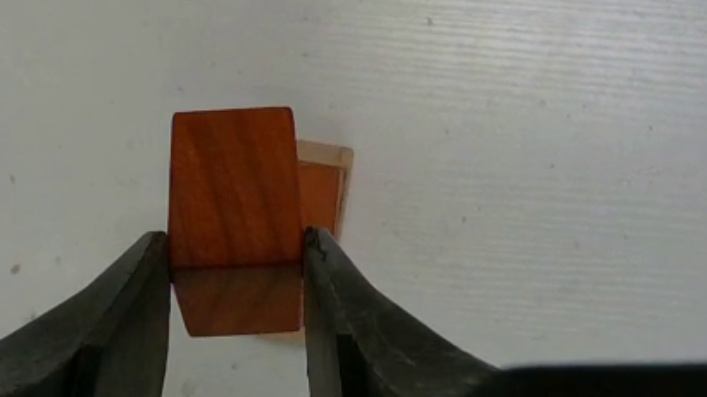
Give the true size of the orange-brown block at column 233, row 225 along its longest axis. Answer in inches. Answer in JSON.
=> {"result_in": 2.2}
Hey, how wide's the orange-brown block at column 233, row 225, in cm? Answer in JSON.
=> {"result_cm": 2.9}
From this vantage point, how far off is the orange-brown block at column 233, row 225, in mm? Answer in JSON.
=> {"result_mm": 149}
